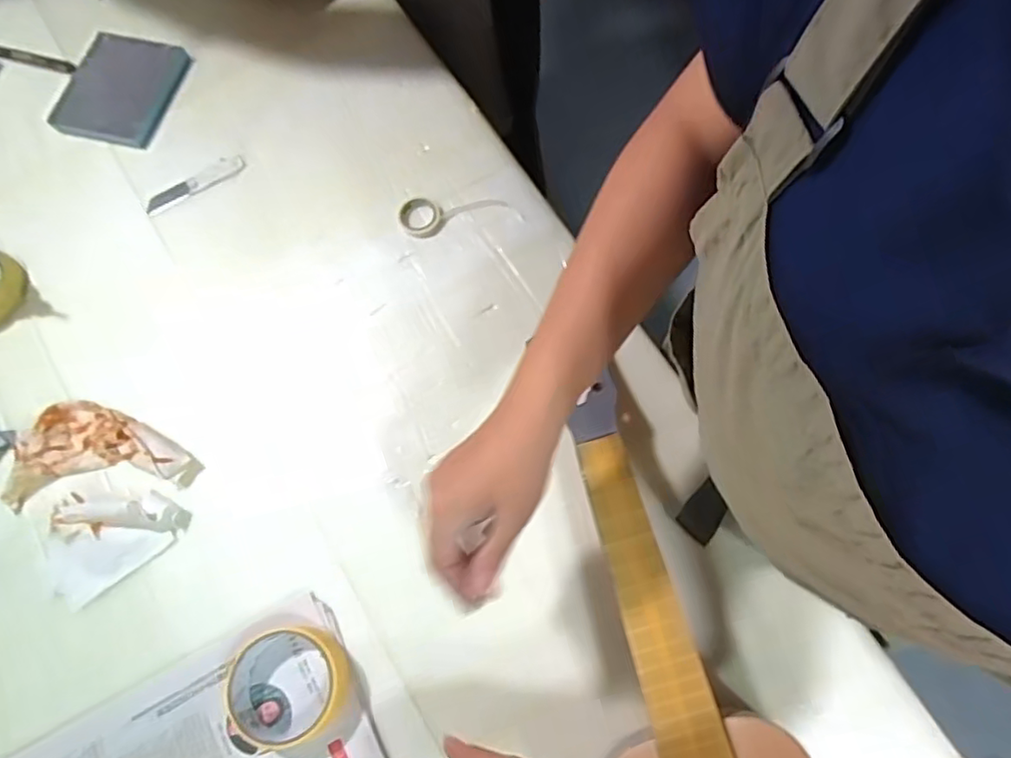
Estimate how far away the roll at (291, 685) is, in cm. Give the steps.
Opposite edges: (295, 625), (296, 757)
Actual size: about 10.4 cm
Size in pixels = sqrt((296 - 295)^2 + (757 - 625)^2) = 132 px
Focal length: about 610 px
Distance = focal length * actual size / size in pixels = 610 * 10.4 / 132 = 48.1 cm
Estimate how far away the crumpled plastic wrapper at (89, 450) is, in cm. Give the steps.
Opposite edges: (2, 492), (202, 464)
Actual size: about 17.3 cm
Size in pixels = sqrt((202 - 2)^2 + (492 - 464)^2) = 202 px
Distance = focal length * actual size / size in pixels = 610 * 17.3 / 202 = 52.2 cm
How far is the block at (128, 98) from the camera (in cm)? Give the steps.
Opposite edges: (148, 40), (94, 141)
Actual size: about 11.8 cm
Size in pixels = sqrt((148 - 94)^2 + (141 - 40)^2) = 115 px
Distance = focal length * actual size / size in pixels = 610 * 11.8 / 115 = 62.6 cm
